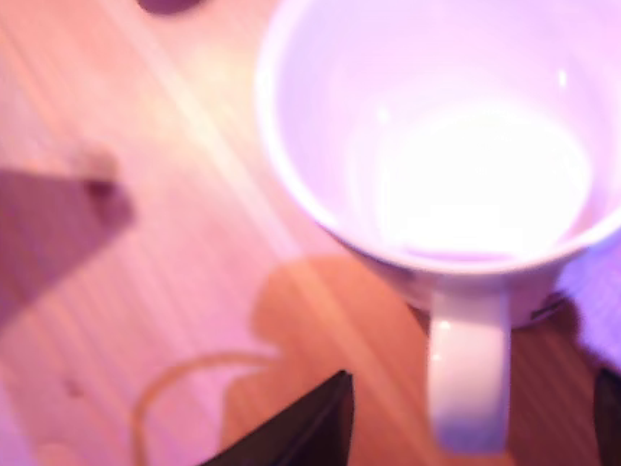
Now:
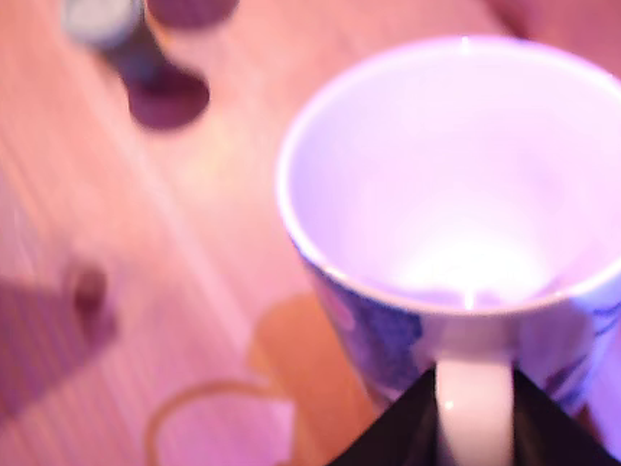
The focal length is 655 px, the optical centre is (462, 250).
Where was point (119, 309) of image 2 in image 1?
[133, 192]
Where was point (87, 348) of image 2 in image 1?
[102, 232]
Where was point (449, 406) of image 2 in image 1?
moved
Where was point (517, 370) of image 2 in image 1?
moved
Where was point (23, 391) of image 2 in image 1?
[38, 279]
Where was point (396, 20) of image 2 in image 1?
out of view
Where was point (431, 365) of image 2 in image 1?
moved
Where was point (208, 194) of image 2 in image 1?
[220, 73]
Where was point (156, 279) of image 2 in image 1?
[170, 161]
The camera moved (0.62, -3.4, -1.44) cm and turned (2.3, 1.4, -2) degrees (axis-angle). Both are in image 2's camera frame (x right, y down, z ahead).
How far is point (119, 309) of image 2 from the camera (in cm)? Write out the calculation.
In image 1: (133, 192)
Lens distortion: small
Without the rotation = (133, 192) rotated by (-2.3, -1.4, 2) degrees = (116, 206)
Parallax in y = 206 - 309 = -103 px
Pixels from centre = 206 - 250 = -44 px
Depth = (focal length × move down - pixels from centre × move ahead) / parallax = (655 × (-3.4) - (-44) × (-1.44)) / (-103) = (-2227 - 63.36) / (-103) = -2290.36 / (-103) = 22.2 cm
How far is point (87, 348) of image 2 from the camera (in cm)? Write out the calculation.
In image 1: (102, 232)
Lens distortion: small
Without the rotation = (102, 232) rotated by (-2.3, -1.4, 2) degrees = (82, 245)
Parallax in y = 245 - 348 = -103 px
Pixels from centre = 245 - 250 = -5 px
Depth = (focal length × move down - pixels from centre × move ahead) / parallax = (655 × (-3.4) - (-5) × (-1.44)) / (-103) = (-2227 - 7.2) / (-103) = -2234.2 / (-103) = 21.7 cm
